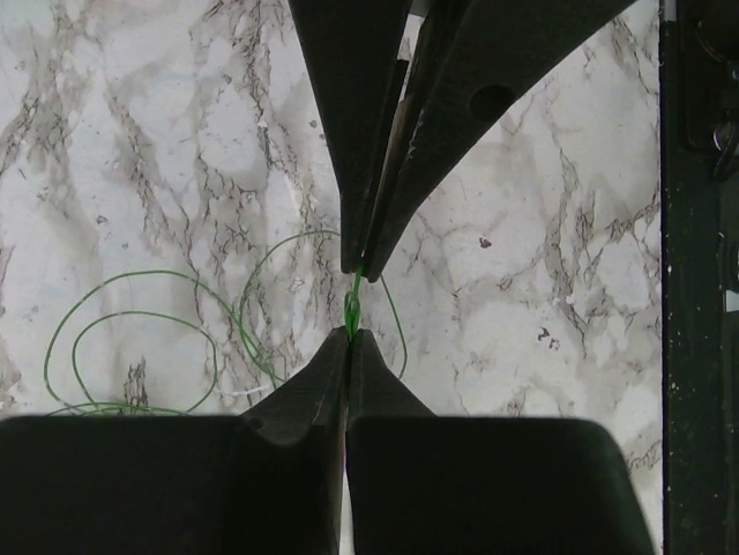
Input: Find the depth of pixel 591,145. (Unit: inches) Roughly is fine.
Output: 14
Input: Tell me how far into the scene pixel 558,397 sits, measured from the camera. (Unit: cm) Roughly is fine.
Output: 33
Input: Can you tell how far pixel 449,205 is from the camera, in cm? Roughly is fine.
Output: 34
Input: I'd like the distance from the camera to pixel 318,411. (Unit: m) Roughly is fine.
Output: 0.08
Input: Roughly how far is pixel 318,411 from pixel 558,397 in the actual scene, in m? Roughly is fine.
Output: 0.29
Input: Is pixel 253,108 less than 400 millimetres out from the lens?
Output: Yes
